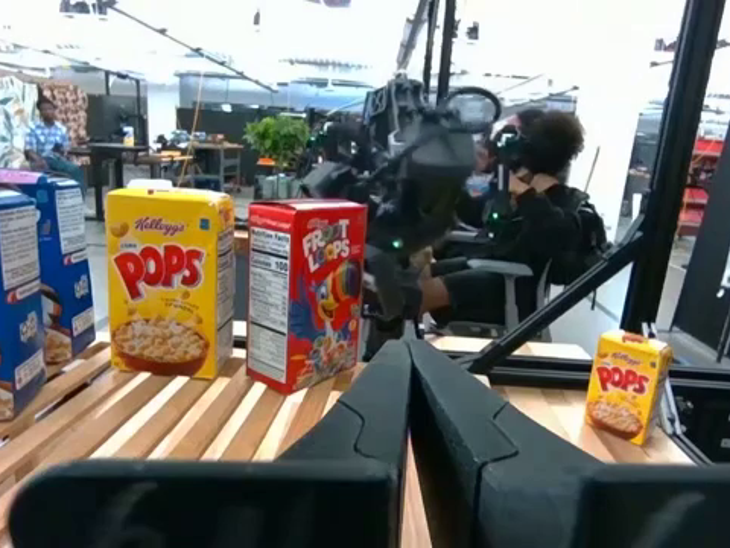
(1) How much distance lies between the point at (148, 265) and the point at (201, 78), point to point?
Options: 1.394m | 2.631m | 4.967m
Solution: 4.967m
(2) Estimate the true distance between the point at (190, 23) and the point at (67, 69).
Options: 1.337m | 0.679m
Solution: 1.337m
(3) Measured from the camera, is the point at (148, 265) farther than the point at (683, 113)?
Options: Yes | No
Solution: No
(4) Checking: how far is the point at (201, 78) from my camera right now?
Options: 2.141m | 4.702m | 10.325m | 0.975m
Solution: 4.702m
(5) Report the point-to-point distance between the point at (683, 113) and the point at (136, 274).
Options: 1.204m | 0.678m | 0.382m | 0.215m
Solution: 0.678m
